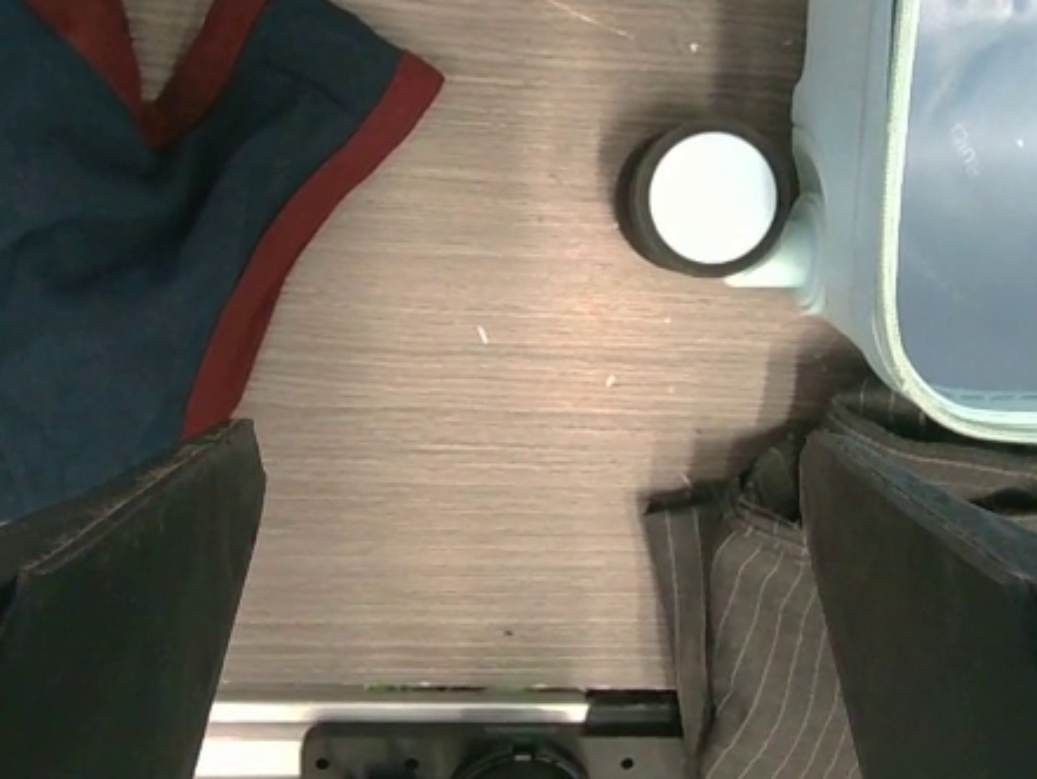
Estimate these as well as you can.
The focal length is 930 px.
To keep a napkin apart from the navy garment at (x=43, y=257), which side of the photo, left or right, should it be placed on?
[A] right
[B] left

A

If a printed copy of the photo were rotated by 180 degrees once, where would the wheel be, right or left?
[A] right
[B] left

B

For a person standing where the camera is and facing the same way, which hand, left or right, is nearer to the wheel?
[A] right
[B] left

A

